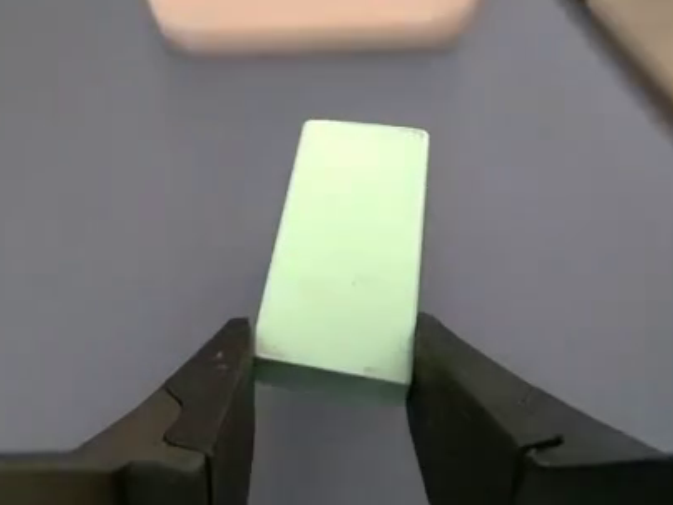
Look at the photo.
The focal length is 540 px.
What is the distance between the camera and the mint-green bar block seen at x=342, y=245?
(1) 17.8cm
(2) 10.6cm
2
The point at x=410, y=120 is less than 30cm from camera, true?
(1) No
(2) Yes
2
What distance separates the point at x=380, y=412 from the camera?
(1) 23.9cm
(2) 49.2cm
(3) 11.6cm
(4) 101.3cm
3
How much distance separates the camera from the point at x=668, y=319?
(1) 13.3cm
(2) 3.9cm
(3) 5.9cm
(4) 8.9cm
1
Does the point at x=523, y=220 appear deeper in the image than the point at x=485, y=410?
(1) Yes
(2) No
1
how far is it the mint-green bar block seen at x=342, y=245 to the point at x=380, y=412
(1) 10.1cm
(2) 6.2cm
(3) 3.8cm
3
